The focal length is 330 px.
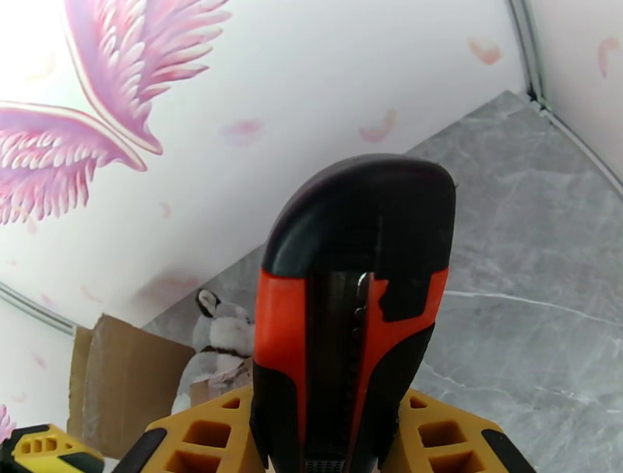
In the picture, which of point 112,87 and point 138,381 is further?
point 138,381

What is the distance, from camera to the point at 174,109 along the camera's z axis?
0.390 meters

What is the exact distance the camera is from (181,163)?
45.6 centimetres

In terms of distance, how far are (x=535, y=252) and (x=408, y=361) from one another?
1.187ft

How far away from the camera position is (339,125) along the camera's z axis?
0.469 m

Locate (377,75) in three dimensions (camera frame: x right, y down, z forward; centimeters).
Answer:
(7.9, -23.2, 41.8)

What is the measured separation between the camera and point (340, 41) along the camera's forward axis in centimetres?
37.2

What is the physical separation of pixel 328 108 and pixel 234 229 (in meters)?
0.273

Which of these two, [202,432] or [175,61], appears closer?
[202,432]

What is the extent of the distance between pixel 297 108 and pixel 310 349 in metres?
0.425

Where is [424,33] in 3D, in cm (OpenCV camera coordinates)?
(14.5, -28.9, 37.5)

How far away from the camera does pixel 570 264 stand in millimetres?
300

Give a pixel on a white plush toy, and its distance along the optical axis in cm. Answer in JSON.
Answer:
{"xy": [221, 343], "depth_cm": 43.9}

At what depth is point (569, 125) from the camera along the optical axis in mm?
400

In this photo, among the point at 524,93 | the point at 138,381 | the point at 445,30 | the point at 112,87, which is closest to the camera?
the point at 112,87

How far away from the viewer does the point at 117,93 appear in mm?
344

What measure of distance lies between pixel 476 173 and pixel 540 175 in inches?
4.00

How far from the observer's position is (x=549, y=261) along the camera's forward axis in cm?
32.0
